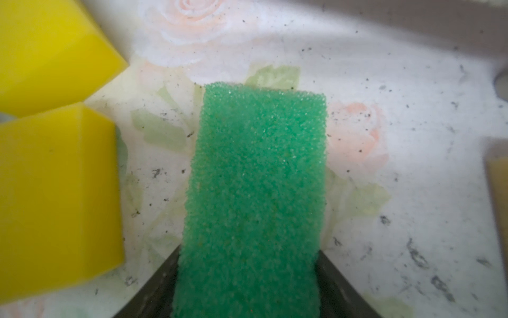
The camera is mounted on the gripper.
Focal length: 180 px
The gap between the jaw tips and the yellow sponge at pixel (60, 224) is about 9 centimetres.
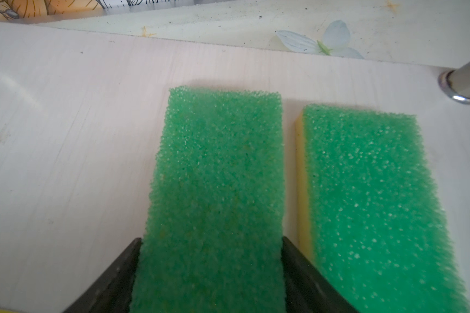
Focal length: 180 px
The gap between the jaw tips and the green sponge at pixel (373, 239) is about 8 centimetres.
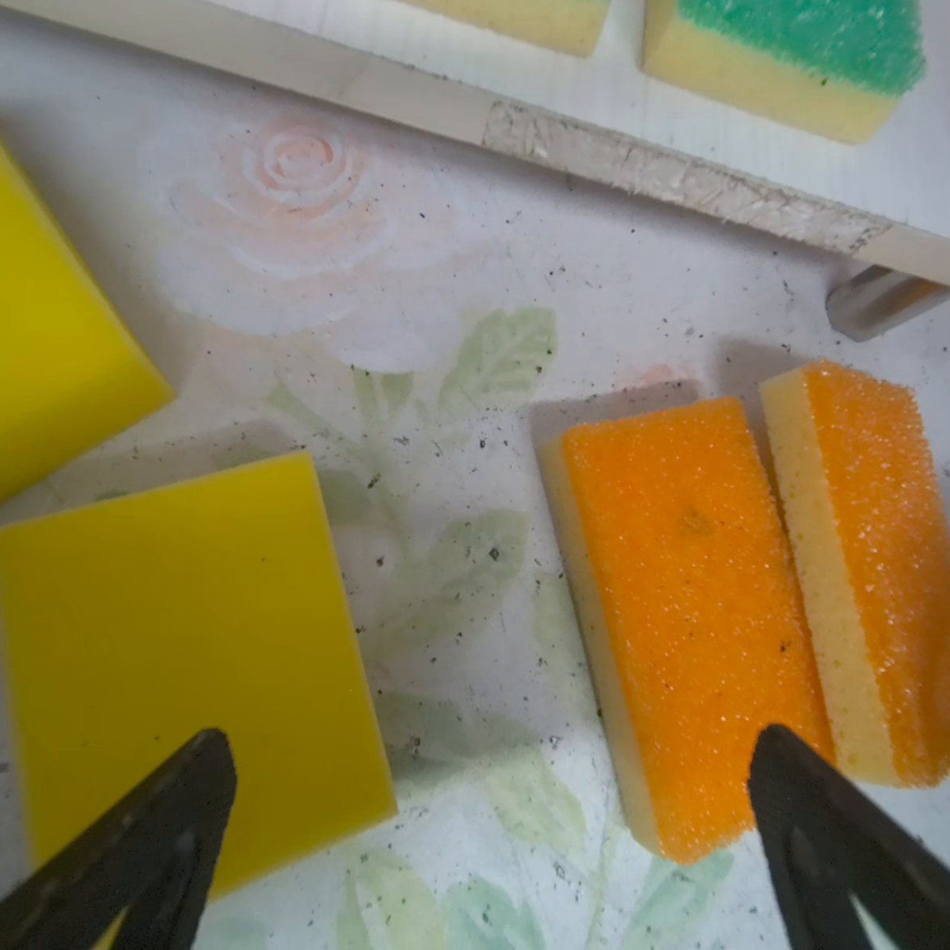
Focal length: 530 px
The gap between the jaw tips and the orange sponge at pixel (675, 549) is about 9 centimetres.
